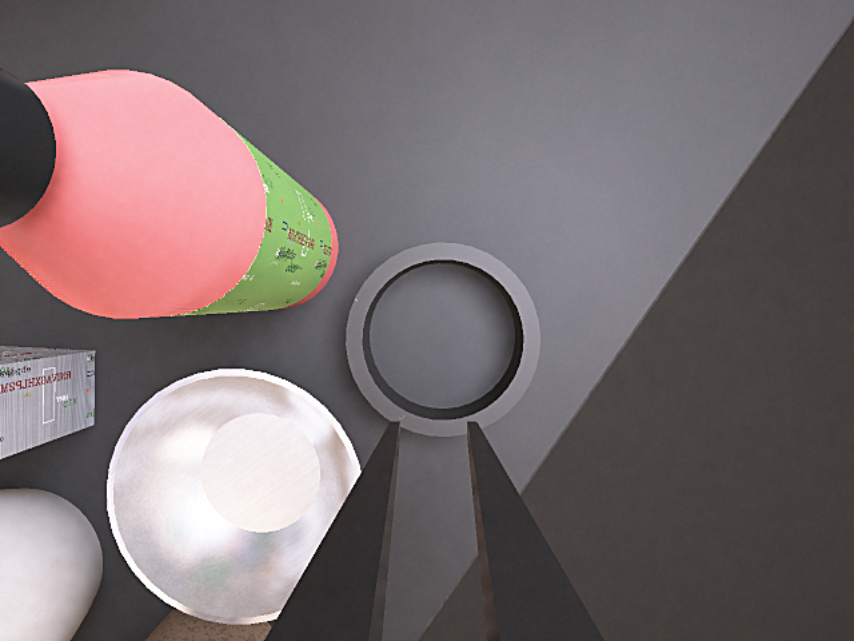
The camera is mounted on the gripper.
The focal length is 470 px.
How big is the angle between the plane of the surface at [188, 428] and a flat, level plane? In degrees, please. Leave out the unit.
45

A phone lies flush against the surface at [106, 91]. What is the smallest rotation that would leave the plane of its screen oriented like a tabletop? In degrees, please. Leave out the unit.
60

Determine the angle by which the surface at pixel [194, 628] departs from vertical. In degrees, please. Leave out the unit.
1

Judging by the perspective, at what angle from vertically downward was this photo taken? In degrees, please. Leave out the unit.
3

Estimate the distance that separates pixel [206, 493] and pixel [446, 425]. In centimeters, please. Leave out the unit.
13

